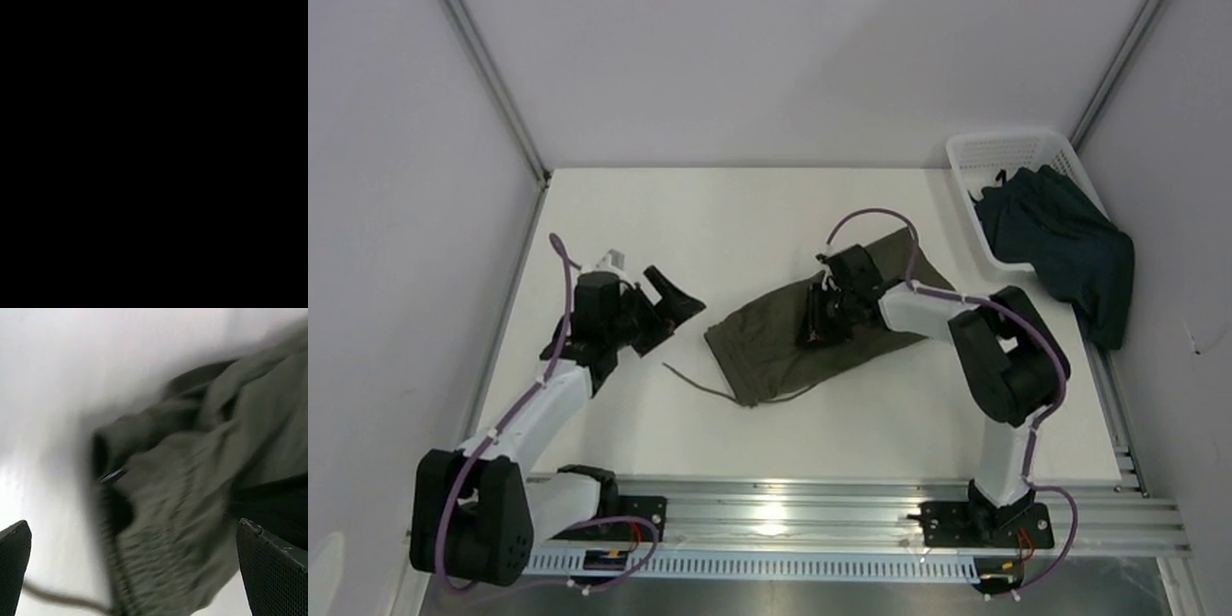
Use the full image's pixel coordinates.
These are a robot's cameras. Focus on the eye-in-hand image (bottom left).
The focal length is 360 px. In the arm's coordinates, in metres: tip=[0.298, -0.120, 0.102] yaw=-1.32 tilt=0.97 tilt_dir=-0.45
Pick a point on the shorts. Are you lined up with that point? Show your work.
Shorts: pixel (206, 499)
Going straight down, the gripper lands at: (24, 493)
Error right in the picture ≈ 0.169 m
Error up in the picture ≈ -0.032 m
Picture right, in the arm's axes = (cos(yaw), sin(yaw)) = (cos(-1.32), sin(-1.32)) = (0.248, -0.969)
Picture up, in the arm's axes = (-sin(yaw), cos(yaw)) = (0.969, 0.248)
Move = error right × picture right + error up × picture up = 0.169 × (0.248, -0.969) + (-0.032) × (0.969, 0.248) = (0.011, -0.172) m
Target = tip + move = (0.298, -0.120) + (0.011, -0.172) = (0.309, -0.292) m
Length of the move = √(0.011² + (-0.172)²) = 0.172 m
Lined up (within 0.02 m)? 0.172 ≥ 0.02, so no
